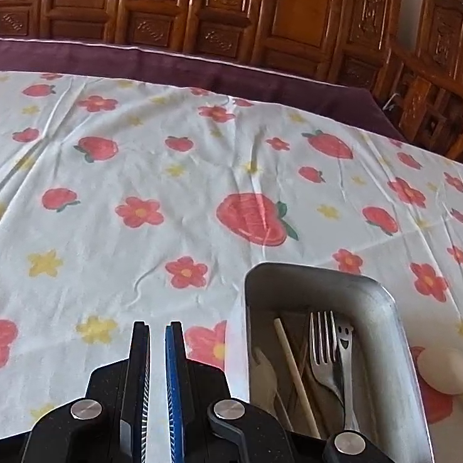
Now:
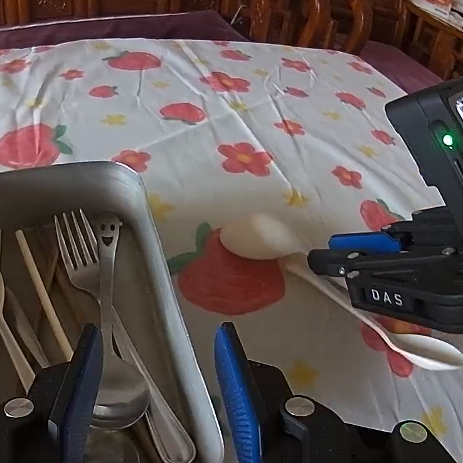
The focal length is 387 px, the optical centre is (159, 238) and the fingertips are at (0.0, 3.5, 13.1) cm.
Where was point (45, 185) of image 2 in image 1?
[313, 284]
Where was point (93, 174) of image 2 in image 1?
[355, 286]
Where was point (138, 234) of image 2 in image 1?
[372, 345]
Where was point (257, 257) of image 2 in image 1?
[440, 389]
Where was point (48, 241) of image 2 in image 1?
[296, 331]
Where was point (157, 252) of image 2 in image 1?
[404, 372]
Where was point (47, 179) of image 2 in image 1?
[317, 278]
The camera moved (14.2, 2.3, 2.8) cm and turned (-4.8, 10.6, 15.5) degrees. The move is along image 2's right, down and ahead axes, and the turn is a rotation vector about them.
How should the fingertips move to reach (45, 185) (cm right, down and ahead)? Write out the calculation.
Same point in image 1: (313, 284)
Lens distortion: too large to triangulate
Depth by eye ≈ 25.5 cm
Right of the camera ≈ -7.8 cm
Down from the camera ≈ -3.6 cm
Offset = (right, down, depth) − fingertips = (-7.8, -3.6, 25.5) − (0.0, 3.5, 13.1) = (-7.8, -7.1, 12.4) cm
If I closed now, would that point be between the fingertips? no
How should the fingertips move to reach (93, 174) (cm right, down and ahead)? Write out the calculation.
Same point in image 1: (355, 286)
Lens distortion: too large to triangulate
Depth by eye ≈ 25.7 cm
Right of the camera = (x − centre x) × depth ÷ focal length = (93 − 159) × 25.7 ÷ 387 = -4.4 cm
Down from the camera = (y − centre y) × depth ÷ focal length = (174 − 238) × 25.7 ÷ 387 = -4.3 cm
Offset = (right, down, depth) − fingertips = (-4.4, -4.3, 25.7) − (0.0, 3.5, 13.1) = (-4.4, -7.8, 12.6) cm
If I closed now, would that point be between the fingertips? no
